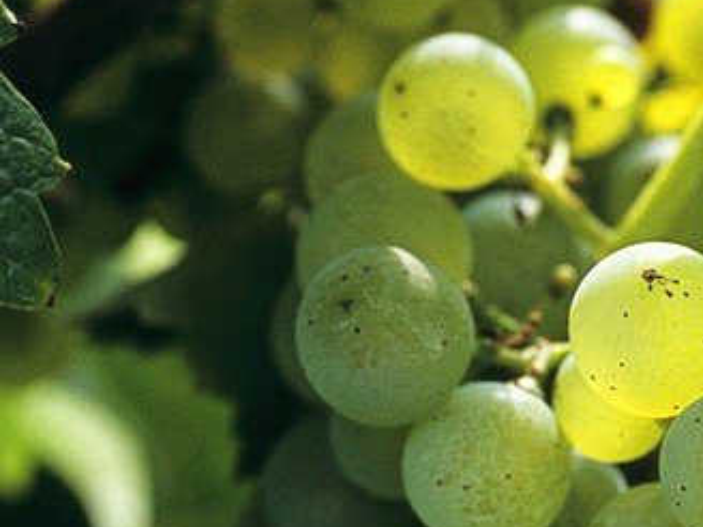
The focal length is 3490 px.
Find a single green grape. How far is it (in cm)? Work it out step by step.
Position in the image: (382, 335)
Edge pixels: (335, 258), (431, 410)
Size in the image = sqrt((431 - 335)^2 + (410 - 258)^2) = 180 px
True size: about 1.4 cm
Depth = focal length * true size / size in the image = 3490 * 1.4 / 180 = 27.1 cm
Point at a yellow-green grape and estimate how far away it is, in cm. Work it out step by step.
Position in the image: (654, 328)
Edge pixels: (650, 418), (659, 241)
Size in the image = sqrt((659 - 650)^2 + (418 - 241)^2) = 177 px
True size: about 1.3 cm
Depth = focal length * true size / size in the image = 3490 * 1.3 / 177 = 25.6 cm
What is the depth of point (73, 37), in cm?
29.0
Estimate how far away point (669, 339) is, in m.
0.259
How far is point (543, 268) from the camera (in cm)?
28.4
